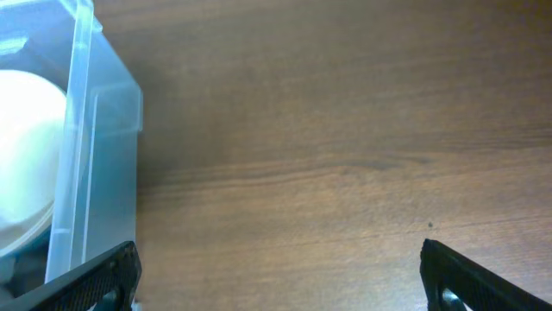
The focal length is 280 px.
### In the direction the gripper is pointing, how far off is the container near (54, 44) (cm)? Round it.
~26 centimetres.

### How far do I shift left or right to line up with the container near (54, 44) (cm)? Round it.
Left by 25 centimetres.

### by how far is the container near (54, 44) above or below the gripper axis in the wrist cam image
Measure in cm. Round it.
Up by 5 centimetres.

